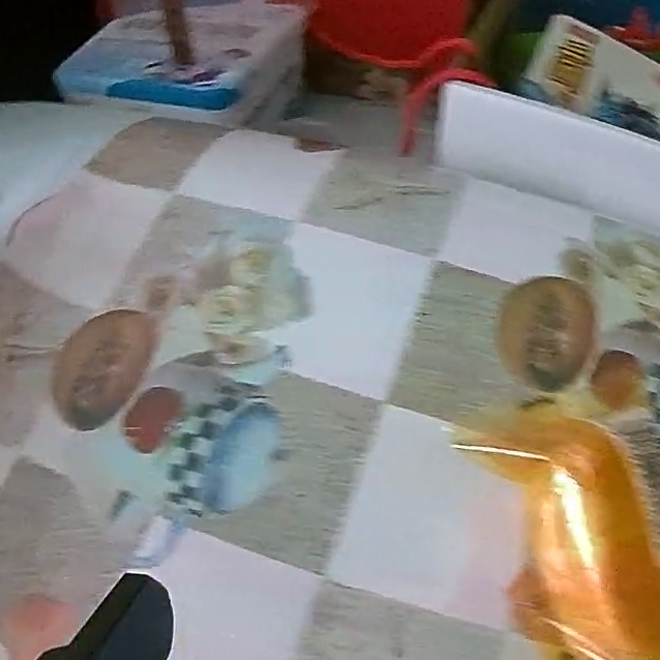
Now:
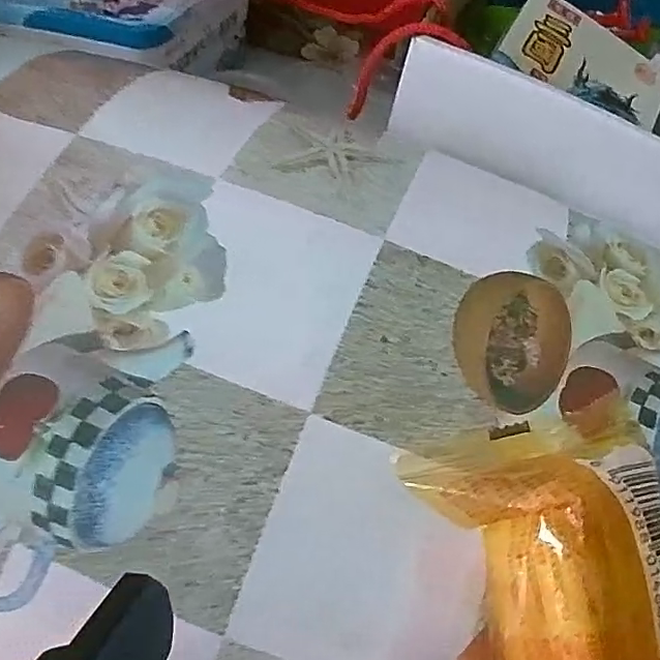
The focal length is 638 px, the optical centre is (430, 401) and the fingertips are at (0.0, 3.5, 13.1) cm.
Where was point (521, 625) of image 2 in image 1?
[550, 555]
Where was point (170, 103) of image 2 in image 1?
[247, 160]
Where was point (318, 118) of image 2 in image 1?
[374, 160]
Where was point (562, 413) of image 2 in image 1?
[591, 389]
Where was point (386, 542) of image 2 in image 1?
[448, 498]
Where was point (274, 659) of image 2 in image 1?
[363, 592]
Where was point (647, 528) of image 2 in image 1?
[647, 472]
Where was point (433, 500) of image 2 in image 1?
[483, 462]
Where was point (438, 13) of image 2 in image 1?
[465, 57]
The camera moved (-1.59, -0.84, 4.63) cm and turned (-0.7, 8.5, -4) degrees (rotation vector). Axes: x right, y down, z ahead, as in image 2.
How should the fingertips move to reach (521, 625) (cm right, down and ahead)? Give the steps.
Match in image 1: (550, 555)
Lens distortion: small
Corrected for the turn = (550, 555) rotated by (0.7, -8.5, 4) degrees = (443, 549)
Disparity in x = 443 − 521 = -78 px
Pixels from centre = 443 − 430 = 13 px
Depth = (focal length × move right − pixels from centre × move ahead) / disparity = (638 × (-1.59) − 13 × 4.63) / (-78) = (-1014.42 − 60.19) / (-78) = -1074.61 / (-78) = 13.8 cm
Right of the camera ≈ 2.1 cm
Down from the camera ≈ 5.1 cm
Offset = (right, down, depth) − fingertips = (2.1, 5.1, 13.8) − (0.0, 3.5, 13.1) = (2.1, 1.6, 0.7) cm
If I closed now, would that point be between the fingertips? maybe
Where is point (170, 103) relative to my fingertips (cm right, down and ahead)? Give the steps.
Match in image 1: (247, 160)
Lens distortion: too large to triangulate
Estimated depth ≈ 21.3 cm
Right of the camera ≈ -10.1 cm
Down from the camera ≈ -11.5 cm
Offset = (right, down, depth) − fingertips = (-10.1, -11.5, 21.3) − (0.0, 3.5, 13.1) = (-10.1, -15.0, 8.2) cm
If I closed now, would that point be between the fingertips? no
